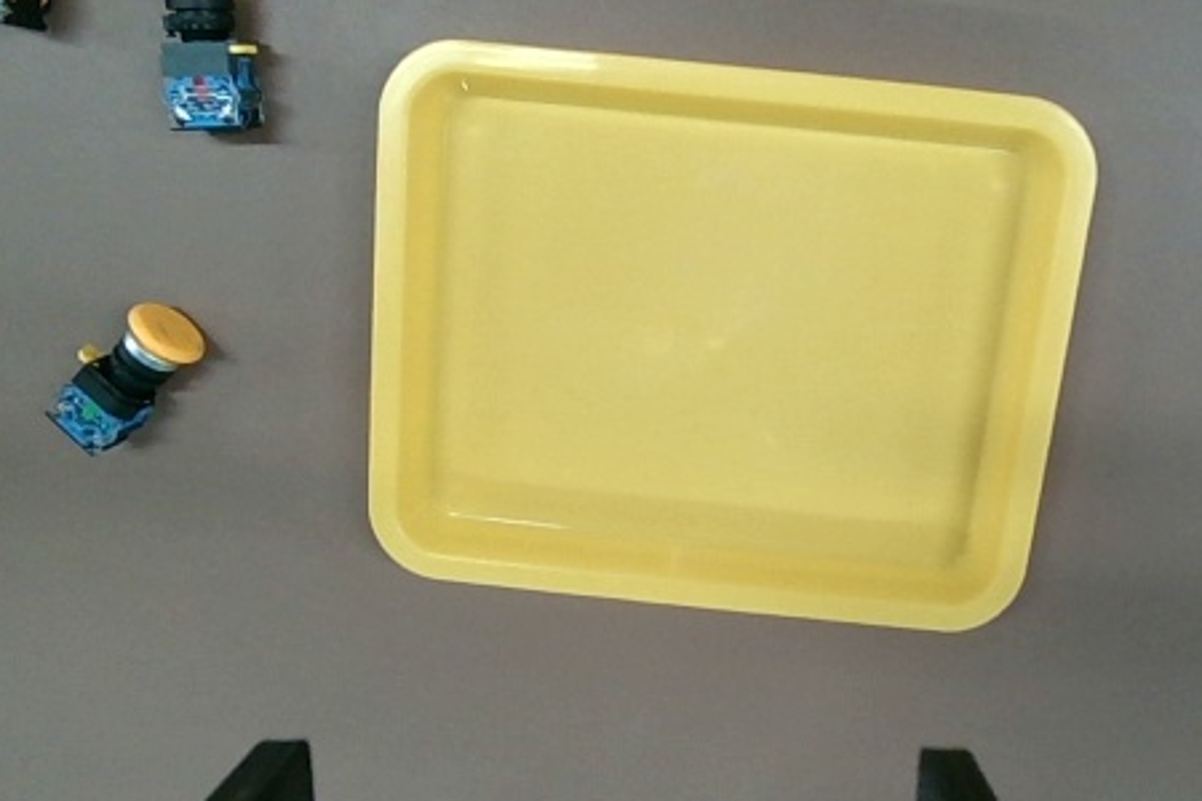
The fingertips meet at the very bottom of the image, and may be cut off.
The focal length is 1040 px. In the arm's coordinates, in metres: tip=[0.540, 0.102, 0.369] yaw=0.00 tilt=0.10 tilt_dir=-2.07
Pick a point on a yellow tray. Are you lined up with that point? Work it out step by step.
Yellow tray: at (722, 327)
Spot straight below the gripper: (700, 370)
Offset right in the picture ~ 0.012 m
Offset up in the picture ~ 0.022 m
Picture right, in the arm's axes = (cos(yaw), sin(yaw)) = (cos(0.00), sin(0.00)) = (1.000, 0.000)
Picture up, in the arm's axes = (-sin(yaw), cos(yaw)) = (0.000, 1.000)
Move = offset right * picture right + offset up * picture up = 0.012 * (1.000, 0.000) + 0.022 * (0.000, 1.000) = (0.012, 0.022) m
Goal = tip + move = (0.540, 0.102) + (0.012, 0.022) = (0.552, 0.124) m
Length of the move = sqrt(0.012**2 + 0.022**2) = 0.025 m
Lined up (within 0.02 m)? 0.025 >= 0.02, so no
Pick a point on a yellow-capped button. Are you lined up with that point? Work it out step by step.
Yellow-capped button: at (158, 327)
Spot straight below the gripper: (700, 370)
Offset right in the picture ~ -0.267 m
Offset up in the picture ~ 0.027 m
Picture right, in the arm's axes = (cos(yaw), sin(yaw)) = (cos(0.00), sin(0.00)) = (1.000, 0.000)
Picture up, in the arm's axes = (-sin(yaw), cos(yaw)) = (0.000, 1.000)
Move = offset right * picture right + offset up * picture up = -0.267 * (1.000, 0.000) + 0.027 * (0.000, 1.000) = (-0.267, 0.027) m
Goal = tip + move = (0.540, 0.102) + (-0.267, 0.027) = (0.273, 0.129) m
Length of the move = sqrt((-0.267)**2 + 0.027**2) = 0.268 m
Lined up (within 0.02 m)? 0.268 >= 0.02, so no
